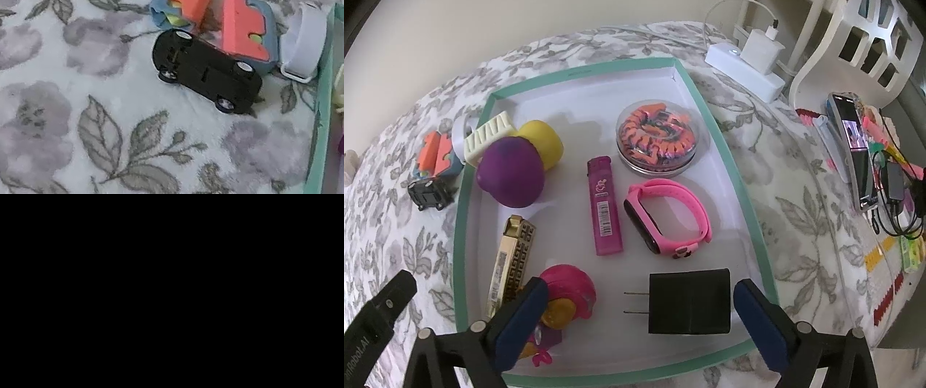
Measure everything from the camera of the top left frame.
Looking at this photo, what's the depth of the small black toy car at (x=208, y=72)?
20.1 cm
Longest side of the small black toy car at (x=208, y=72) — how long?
7.7 cm
